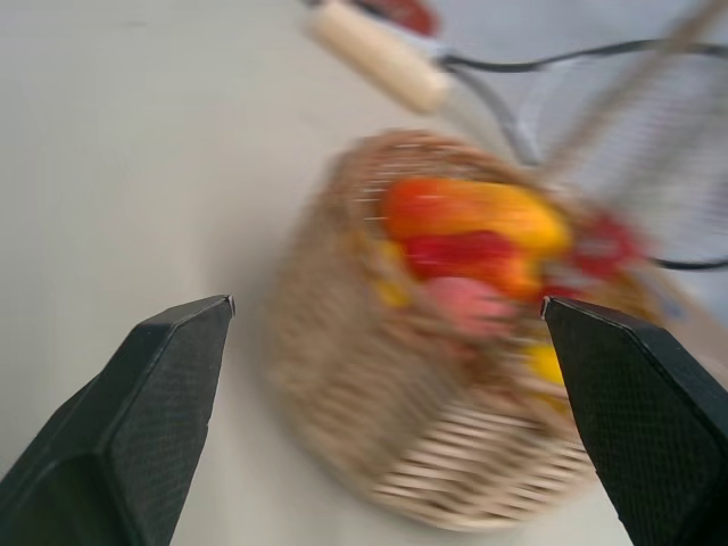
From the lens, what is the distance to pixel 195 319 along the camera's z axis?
7.9 cm

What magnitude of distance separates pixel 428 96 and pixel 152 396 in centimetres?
54.3

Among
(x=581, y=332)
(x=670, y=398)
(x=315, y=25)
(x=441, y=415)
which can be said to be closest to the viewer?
(x=670, y=398)

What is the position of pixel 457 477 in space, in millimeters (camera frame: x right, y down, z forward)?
(36, 79, 168)

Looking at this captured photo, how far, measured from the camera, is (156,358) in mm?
65

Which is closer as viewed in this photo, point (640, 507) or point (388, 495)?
point (640, 507)

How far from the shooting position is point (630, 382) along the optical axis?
69 mm

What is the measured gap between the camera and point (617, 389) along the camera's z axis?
0.073 meters

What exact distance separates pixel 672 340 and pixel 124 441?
0.264 feet

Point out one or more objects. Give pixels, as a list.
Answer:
- basket (340, 421)
- mango (478, 211)

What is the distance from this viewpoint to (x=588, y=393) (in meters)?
0.082

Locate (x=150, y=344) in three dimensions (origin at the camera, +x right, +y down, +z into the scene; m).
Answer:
(-0.032, 0.012, 0.068)

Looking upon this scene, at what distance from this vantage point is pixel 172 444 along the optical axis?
0.225ft

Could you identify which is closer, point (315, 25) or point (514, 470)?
point (514, 470)

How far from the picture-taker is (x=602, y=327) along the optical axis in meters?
0.078

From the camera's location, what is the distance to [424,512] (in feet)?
0.591

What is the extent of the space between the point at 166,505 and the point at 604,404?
0.073 m

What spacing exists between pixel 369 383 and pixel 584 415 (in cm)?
9.2
